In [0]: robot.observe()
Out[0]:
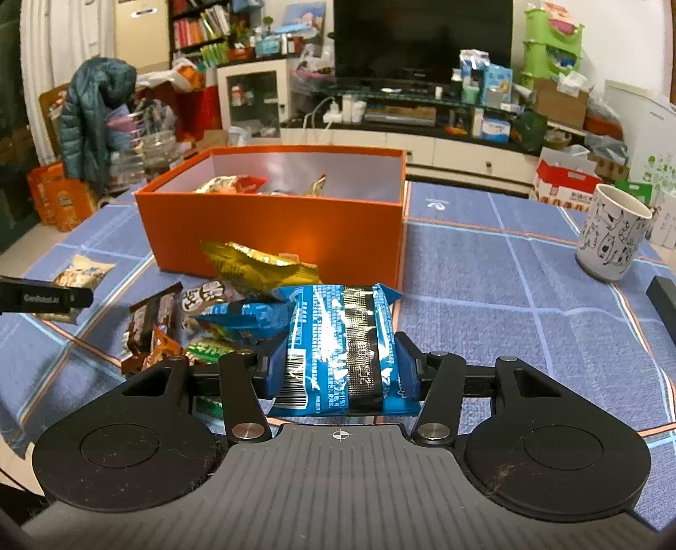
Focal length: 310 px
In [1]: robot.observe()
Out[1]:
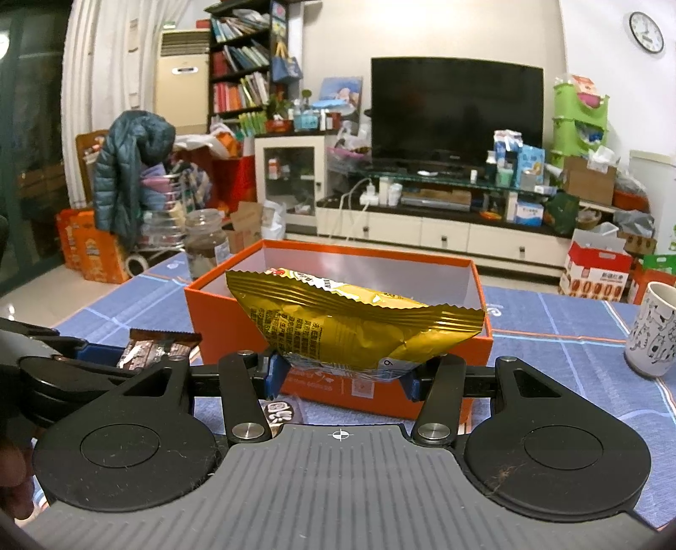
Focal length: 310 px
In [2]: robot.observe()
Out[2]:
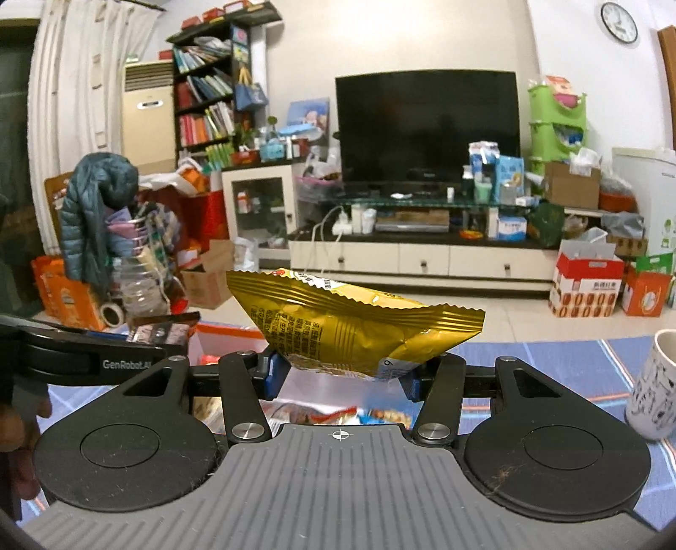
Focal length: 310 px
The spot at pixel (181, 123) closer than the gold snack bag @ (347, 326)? no
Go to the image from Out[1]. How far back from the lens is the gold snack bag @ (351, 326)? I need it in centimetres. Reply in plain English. About 9.5 cm from the camera.
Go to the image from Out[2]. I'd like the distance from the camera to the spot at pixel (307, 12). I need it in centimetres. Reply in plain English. I'd estimate 173.3 cm.
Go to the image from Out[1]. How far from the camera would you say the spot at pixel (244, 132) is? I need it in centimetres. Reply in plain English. Somewhere near 202.2 cm.
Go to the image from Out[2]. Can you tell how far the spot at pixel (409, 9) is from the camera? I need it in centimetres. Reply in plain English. Somewhere near 156.0 cm.
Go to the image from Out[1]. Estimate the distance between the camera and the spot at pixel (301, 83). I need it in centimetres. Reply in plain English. The camera is 205.5 cm from the spot at pixel (301, 83).
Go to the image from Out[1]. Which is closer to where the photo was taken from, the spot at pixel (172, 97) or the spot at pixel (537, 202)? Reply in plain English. The spot at pixel (537, 202).
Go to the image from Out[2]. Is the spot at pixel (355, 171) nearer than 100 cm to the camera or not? no
